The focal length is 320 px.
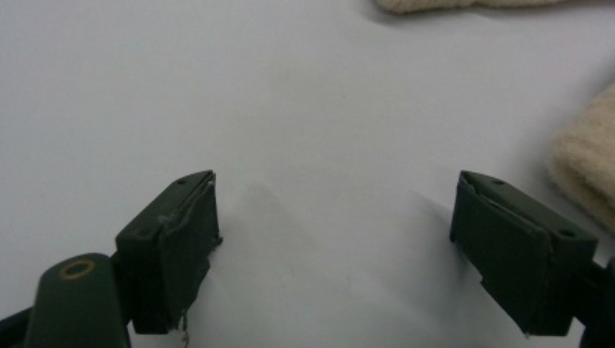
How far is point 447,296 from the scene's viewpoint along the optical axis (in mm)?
98

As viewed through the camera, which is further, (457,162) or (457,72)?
(457,72)

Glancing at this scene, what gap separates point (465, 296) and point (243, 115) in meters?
0.102

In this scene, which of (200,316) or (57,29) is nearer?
(200,316)

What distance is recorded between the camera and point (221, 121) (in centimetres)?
13.0

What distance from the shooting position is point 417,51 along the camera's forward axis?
0.151 m

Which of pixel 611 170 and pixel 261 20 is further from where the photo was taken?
pixel 261 20

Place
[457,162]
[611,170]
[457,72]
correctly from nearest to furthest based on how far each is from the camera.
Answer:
[611,170]
[457,162]
[457,72]

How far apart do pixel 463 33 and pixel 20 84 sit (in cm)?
20.4

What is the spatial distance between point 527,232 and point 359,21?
5.20 inches

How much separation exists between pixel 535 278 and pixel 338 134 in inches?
3.17

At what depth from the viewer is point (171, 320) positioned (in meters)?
0.066

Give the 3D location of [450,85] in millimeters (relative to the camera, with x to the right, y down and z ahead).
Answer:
(62, -39, 140)

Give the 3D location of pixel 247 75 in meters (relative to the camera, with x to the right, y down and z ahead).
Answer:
(-0.026, -0.044, 0.142)

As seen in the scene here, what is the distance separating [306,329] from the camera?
9.3 cm

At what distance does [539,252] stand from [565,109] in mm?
107

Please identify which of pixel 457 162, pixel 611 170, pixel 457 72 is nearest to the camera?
pixel 611 170

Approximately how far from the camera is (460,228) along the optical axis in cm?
9.0

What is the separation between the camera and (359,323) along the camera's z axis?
94 millimetres

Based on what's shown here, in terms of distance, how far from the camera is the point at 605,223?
4.09 inches

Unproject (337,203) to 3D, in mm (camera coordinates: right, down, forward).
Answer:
(10, 10, 113)

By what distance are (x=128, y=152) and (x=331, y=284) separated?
90 mm

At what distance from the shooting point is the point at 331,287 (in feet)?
0.325
